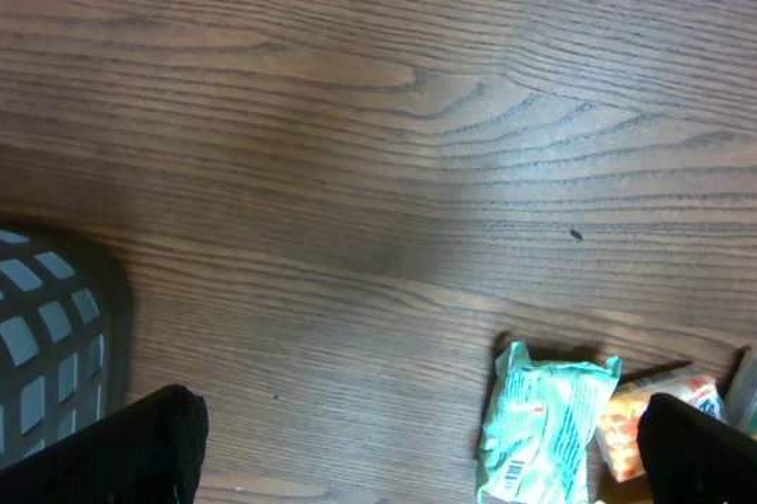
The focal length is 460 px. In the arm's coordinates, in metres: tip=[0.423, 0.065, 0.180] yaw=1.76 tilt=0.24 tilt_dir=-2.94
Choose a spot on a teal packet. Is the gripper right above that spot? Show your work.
Teal packet: at (548, 394)
Going straight down, the gripper lands at: (418, 245)
Gap right in the image ~ 0.078 m
Gap up in the image ~ -0.084 m
Image right, in the arm's axes = (cos(yaw), sin(yaw)) = (cos(1.76), sin(1.76)) = (-0.188, 0.982)
Image up, in the arm's axes = (-sin(yaw), cos(yaw)) = (-0.982, -0.188)
Move = gap right * image right + gap up * image up = 0.078 * (-0.188, 0.982) + (-0.084) * (-0.982, -0.188) = (0.068, 0.092) m
New position = tip + move = (0.423, 0.065) + (0.068, 0.092) = (0.491, 0.157) m
Length of the move = sqrt(0.068**2 + 0.092**2) = 0.114 m
Lined up (within 0.02 m)? 0.114 >= 0.02, so no
